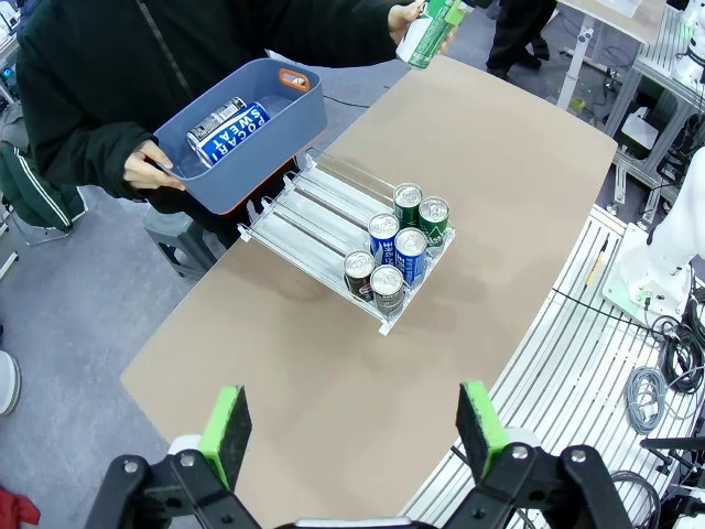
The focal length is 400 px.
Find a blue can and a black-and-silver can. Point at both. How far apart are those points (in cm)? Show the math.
Blue can: pixel (240, 126), depth ~ 62.4 cm
Black-and-silver can: pixel (388, 281), depth ~ 62.2 cm
Gap in the image plane ~ 35.8 cm
Depth gap = 62.4 - 62.2 = 0.2 cm
Distance = sqrt(gap in the image plane**2 + depth gap**2) = sqrt(35.8**2 + 0.2**2) = 35.8 cm
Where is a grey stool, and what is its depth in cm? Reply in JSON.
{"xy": [174, 231], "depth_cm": 145.1}
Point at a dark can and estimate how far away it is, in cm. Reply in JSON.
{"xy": [358, 265], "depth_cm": 64.1}
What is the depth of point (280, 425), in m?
0.663
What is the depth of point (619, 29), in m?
1.085
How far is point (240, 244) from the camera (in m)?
0.831
